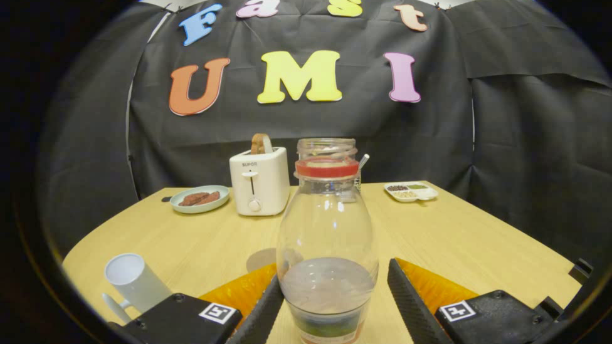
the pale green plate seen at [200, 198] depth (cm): 57
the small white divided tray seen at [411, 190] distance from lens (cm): 56
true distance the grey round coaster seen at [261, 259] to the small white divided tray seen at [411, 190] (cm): 48
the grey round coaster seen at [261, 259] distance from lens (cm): 30
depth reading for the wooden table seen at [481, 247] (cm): 25
